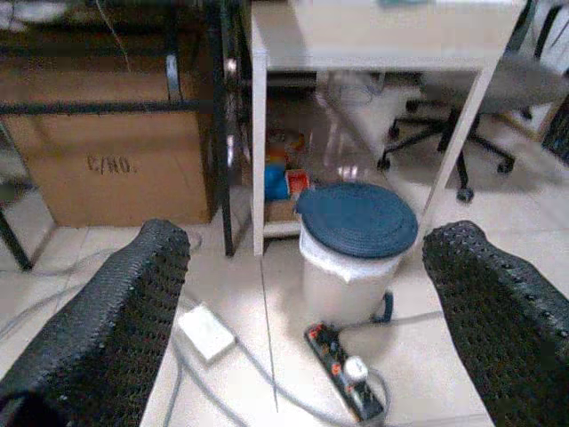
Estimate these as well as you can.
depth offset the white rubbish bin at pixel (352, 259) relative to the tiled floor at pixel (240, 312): -22.1 centimetres.
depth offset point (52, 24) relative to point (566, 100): -62.4 centimetres.
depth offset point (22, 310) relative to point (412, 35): 19.5 centimetres.
